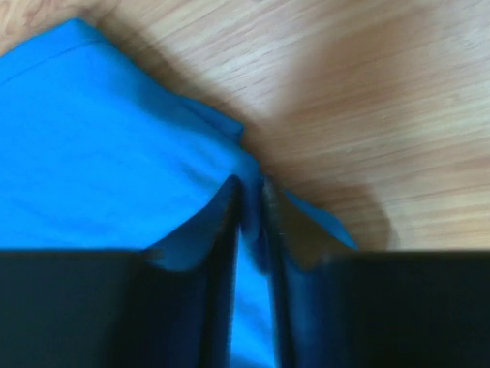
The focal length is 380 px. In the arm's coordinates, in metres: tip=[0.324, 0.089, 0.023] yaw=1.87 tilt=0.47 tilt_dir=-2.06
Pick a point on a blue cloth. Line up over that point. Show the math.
Blue cloth: at (75, 153)
Spot straight below the gripper: (251, 186)
Error right in the image ≈ -0.089 m
Error up in the image ≈ -0.004 m
Image right, in the arm's axes = (cos(yaw), sin(yaw)) = (cos(1.87), sin(1.87)) = (-0.295, 0.956)
Image up, in the arm's axes = (-sin(yaw), cos(yaw)) = (-0.956, -0.295)
Move = error right × image right + error up × image up = -0.089 × (-0.295, 0.956) + (-0.004) × (-0.956, -0.295) = (0.030, -0.084) m
Goal = tip + move = (0.324, 0.089) + (0.030, -0.084) = (0.354, 0.005) m
Length of the move = √(0.030² + (-0.084)²) = 0.089 m
Lined up to begin with (within 0.02 m)? 0.089 ≥ 0.02, so no
